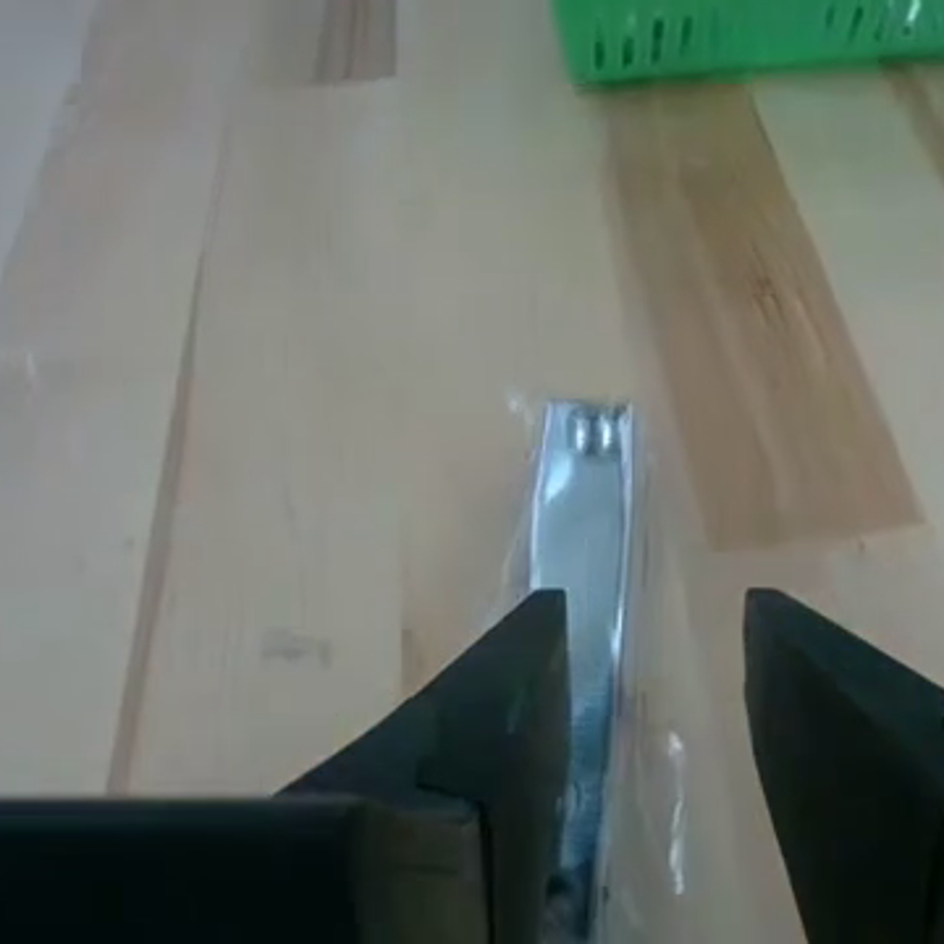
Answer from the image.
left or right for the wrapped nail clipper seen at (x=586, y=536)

left

